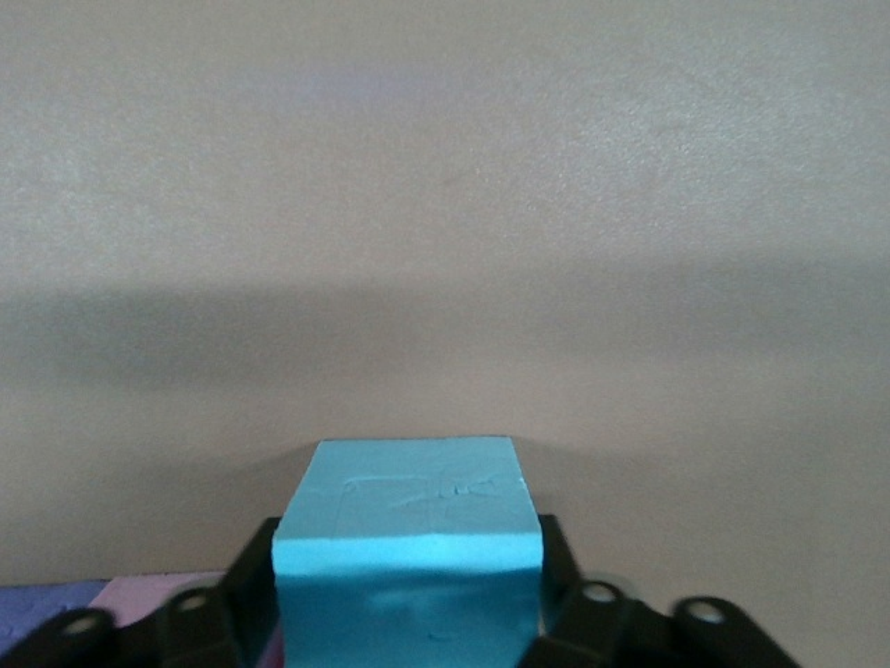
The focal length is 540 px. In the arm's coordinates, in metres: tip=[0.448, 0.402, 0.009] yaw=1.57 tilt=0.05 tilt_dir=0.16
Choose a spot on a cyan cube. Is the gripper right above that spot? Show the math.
Cyan cube: at (405, 555)
Going straight down, the gripper lands at: (412, 532)
Error right in the picture ≈ 0.001 m
Error up in the picture ≈ 0.019 m, after correcting for the viewing angle (in raw pixels, the point is below the landing spot)
Picture right, in the arm's axes = (cos(yaw), sin(yaw)) = (cos(1.57), sin(1.57)) = (0.001, 1.000)
Picture up, in the arm's axes = (-sin(yaw), cos(yaw)) = (-1.000, 0.001)
Move = error right × picture right + error up × picture up = 0.001 × (0.001, 1.000) + 0.019 × (-1.000, 0.001) = (-0.019, 0.001) m
Target = tip + move = (0.448, 0.402) + (-0.019, 0.001) = (0.429, 0.403) m
Length of the move = √((-0.019)² + 0.001²) = 0.019 m
Lined up (within 0.02 m)? 0.019 < 0.02, so yes
